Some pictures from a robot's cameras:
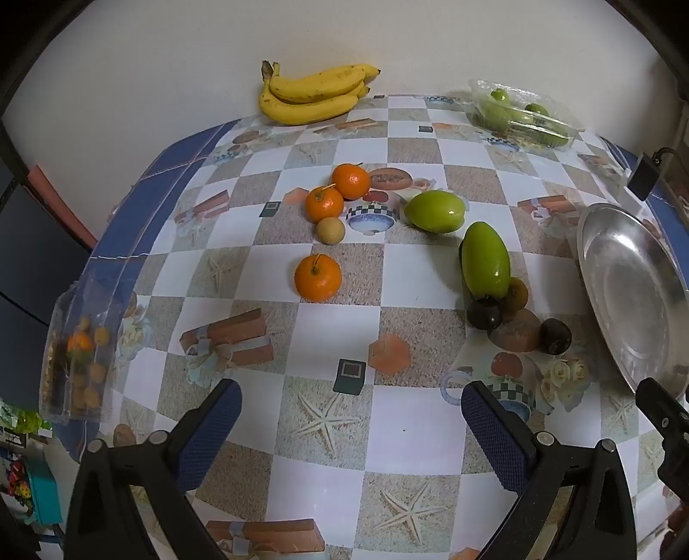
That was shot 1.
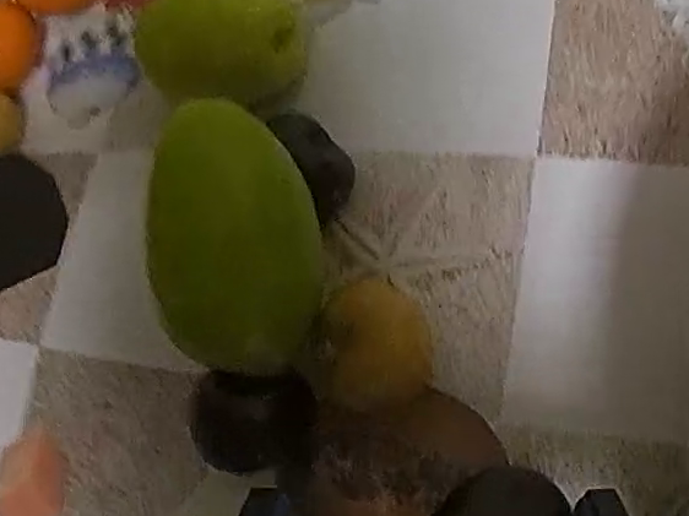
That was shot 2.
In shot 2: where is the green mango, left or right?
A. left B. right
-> A
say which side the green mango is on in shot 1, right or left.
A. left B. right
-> B
